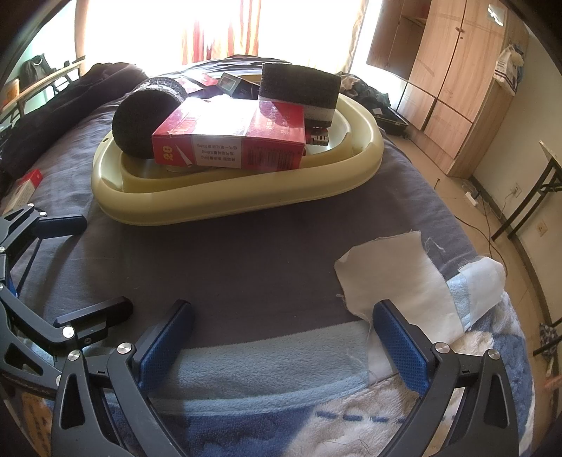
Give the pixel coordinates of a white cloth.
(x=393, y=278)
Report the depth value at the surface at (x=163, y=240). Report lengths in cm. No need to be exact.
11 cm, roughly.
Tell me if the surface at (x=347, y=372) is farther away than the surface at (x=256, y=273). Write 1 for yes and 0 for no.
0
